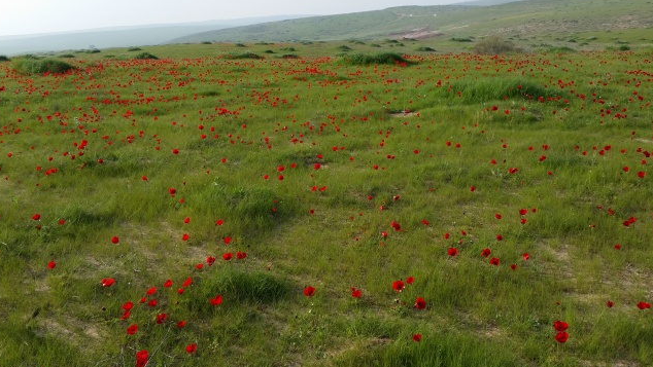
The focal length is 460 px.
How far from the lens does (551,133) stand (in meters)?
9.32

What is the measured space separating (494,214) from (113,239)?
177 inches

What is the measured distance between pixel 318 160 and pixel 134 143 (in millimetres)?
4020

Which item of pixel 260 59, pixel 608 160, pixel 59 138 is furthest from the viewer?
pixel 260 59

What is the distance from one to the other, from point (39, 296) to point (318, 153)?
5146mm

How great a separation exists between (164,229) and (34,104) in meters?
10.5

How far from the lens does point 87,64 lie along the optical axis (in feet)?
75.2

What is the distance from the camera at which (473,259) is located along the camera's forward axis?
4.95m

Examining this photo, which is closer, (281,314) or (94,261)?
(281,314)

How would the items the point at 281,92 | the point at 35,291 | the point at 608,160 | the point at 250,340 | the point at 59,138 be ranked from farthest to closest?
the point at 281,92
the point at 59,138
the point at 608,160
the point at 35,291
the point at 250,340

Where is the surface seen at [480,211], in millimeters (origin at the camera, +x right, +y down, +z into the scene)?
(2099, 377, 6141)

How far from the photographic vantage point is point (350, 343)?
3.78 metres

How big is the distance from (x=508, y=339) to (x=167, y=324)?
2.88 metres

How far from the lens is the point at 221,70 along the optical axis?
2105 centimetres

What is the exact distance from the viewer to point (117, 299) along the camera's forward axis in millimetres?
4402

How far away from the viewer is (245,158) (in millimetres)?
8449

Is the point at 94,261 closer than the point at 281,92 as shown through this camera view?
Yes

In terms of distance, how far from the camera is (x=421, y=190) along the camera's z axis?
267 inches

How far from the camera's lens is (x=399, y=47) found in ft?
133

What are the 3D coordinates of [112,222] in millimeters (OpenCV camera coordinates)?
(-2762, 502, 6075)

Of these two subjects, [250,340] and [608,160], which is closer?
[250,340]

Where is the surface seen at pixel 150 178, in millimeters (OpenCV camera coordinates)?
(-2836, -89, 7542)

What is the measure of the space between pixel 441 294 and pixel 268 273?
1724 millimetres
